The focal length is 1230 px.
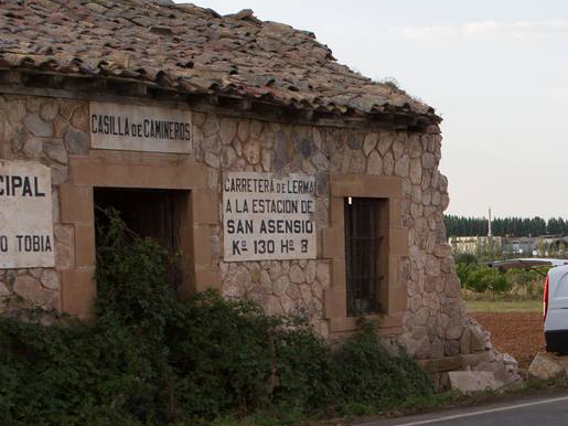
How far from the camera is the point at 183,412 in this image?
1211 centimetres

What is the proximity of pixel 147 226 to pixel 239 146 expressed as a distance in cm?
140

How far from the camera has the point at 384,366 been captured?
1417 cm

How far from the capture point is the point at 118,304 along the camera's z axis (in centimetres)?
1256

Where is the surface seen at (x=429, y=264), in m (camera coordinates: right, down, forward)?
(1.87, 0.66, 15.76)

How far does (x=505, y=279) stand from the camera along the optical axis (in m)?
47.6

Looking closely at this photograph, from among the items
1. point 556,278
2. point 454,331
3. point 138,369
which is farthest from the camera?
point 556,278

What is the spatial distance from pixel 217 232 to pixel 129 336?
1827 millimetres

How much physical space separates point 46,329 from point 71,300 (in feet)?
2.19

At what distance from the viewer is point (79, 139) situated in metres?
12.5

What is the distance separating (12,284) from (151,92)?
7.88ft

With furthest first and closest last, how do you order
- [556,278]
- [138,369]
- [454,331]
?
[556,278], [454,331], [138,369]

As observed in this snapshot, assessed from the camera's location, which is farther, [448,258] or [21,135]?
[448,258]

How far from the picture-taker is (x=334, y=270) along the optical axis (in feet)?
47.7

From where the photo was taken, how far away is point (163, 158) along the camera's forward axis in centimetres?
1308

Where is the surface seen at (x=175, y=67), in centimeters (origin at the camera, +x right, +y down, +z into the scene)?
(-109, -150, 1337)

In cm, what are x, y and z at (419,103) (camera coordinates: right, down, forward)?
(172, -140, 1566)

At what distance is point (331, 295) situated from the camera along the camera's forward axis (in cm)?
1445

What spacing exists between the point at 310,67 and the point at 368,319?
3.46 m

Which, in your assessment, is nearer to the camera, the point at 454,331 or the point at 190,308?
the point at 190,308

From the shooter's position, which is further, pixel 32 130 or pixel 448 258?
pixel 448 258

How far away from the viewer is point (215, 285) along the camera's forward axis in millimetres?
13410

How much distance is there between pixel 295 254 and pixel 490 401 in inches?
110
